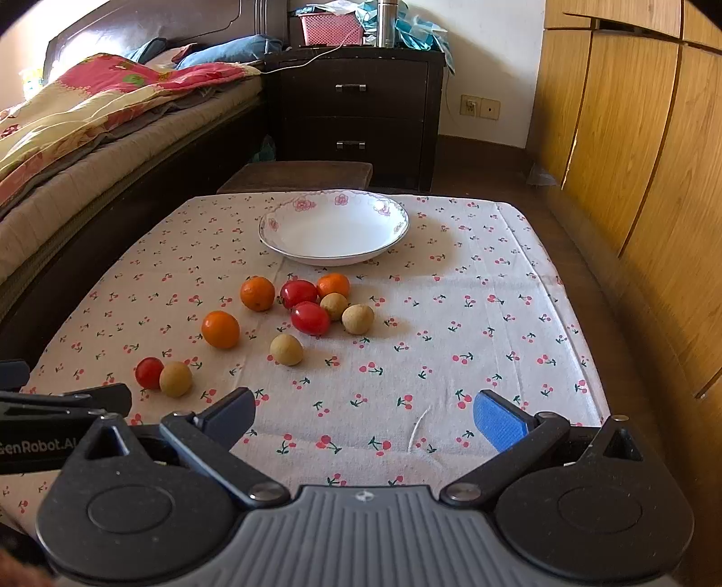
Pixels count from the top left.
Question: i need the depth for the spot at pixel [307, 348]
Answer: 29.7 centimeters

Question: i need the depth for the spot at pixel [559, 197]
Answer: 100.6 centimeters

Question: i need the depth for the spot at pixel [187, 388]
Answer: 24.9 centimeters

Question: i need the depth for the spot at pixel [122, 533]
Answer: 3.5 centimeters

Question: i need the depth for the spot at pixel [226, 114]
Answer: 72.9 centimeters

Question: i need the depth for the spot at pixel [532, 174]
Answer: 122.3 centimeters

